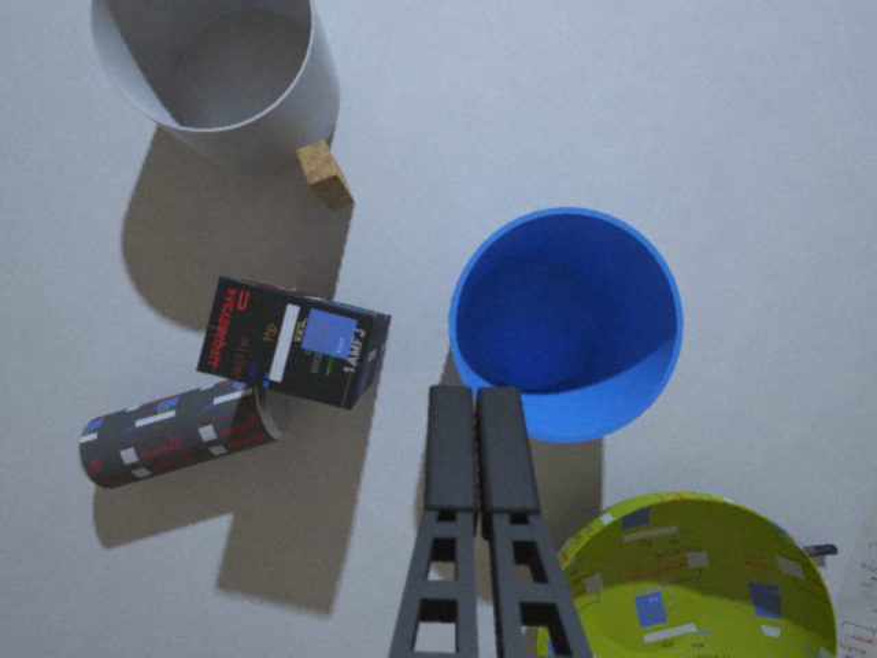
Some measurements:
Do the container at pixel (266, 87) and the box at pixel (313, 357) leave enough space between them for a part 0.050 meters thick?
Yes.

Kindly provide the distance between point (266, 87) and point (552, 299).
0.274 meters.

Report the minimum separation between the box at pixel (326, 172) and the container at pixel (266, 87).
0.019 meters.

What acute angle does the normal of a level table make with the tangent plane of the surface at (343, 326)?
90 degrees.

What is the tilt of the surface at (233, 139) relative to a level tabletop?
90 degrees.

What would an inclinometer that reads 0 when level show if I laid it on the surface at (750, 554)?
39 degrees.

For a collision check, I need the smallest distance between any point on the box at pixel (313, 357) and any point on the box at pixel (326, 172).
0.067 meters.

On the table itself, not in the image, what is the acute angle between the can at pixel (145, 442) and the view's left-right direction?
16 degrees.

